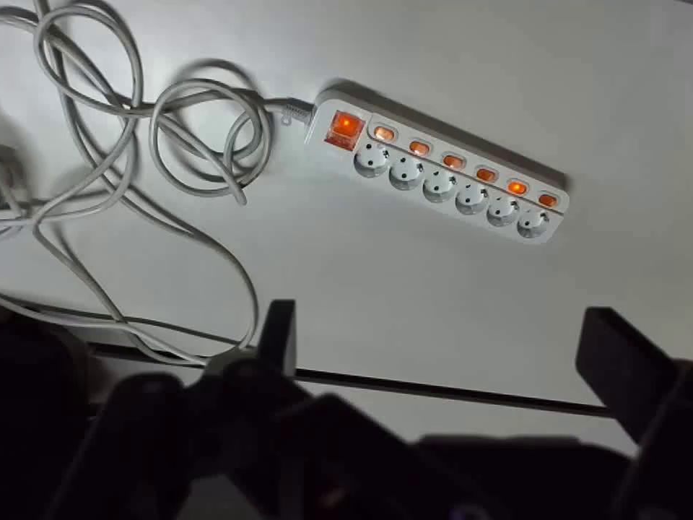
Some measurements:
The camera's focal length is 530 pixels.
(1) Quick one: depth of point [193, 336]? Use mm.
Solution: 729 millimetres
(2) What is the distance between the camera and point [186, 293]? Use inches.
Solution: 27.2 inches
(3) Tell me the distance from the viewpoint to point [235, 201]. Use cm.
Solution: 62.7 centimetres
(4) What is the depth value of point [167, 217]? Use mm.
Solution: 628 millimetres
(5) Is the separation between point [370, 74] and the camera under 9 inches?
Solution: No
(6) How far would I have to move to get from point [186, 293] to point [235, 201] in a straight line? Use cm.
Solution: 15.0 centimetres
